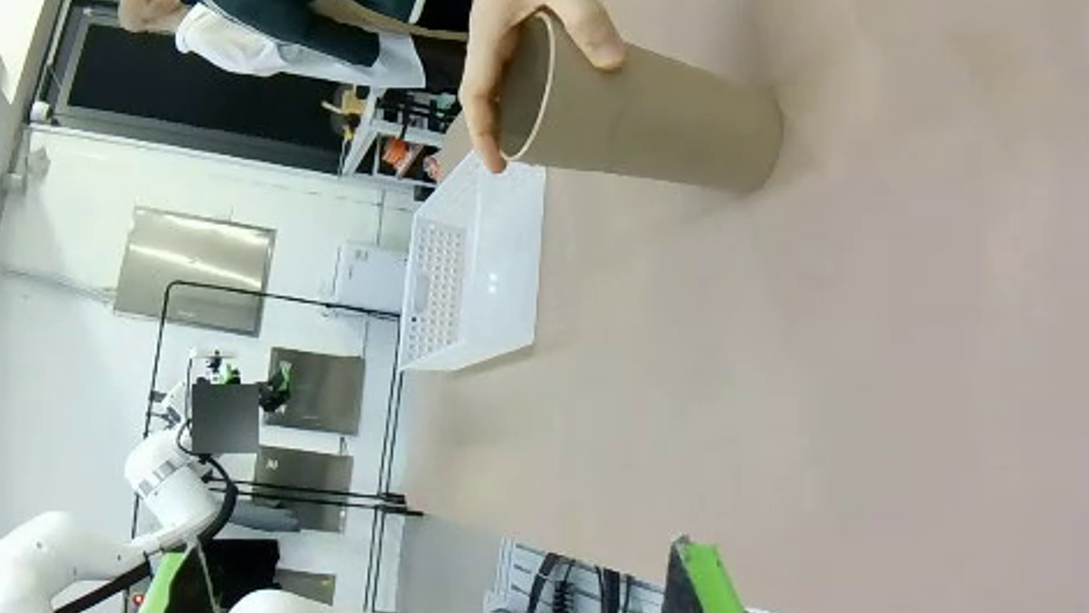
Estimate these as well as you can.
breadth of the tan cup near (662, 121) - 7 cm
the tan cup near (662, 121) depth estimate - 45 cm
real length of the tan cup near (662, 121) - 17 cm
